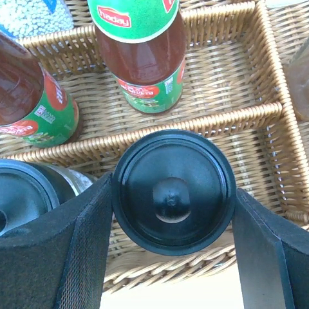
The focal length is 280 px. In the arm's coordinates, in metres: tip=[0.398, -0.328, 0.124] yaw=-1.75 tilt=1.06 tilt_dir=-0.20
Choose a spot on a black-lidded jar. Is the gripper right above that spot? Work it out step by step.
Black-lidded jar: at (173, 190)
Where the gripper would land: (180, 191)
Error right in the image ≈ -0.003 m
Error up in the image ≈ -0.002 m
Image right, in the arm's axes = (cos(yaw), sin(yaw)) = (cos(-1.75), sin(-1.75)) = (-0.178, -0.984)
Image up, in the arm's axes = (-sin(yaw), cos(yaw)) = (0.984, -0.178)
Move = error right × image right + error up × image up = -0.003 × (-0.178, -0.984) + (-0.002) × (0.984, -0.178) = (-0.001, 0.003) m
Target = tip + move = (0.398, -0.328) + (-0.001, 0.003) = (0.397, -0.325) m
Distance to move = √((-0.001)² + 0.003²) = 0.003 m
Lined up (within 0.02 m)? 0.003 < 0.02, so yes
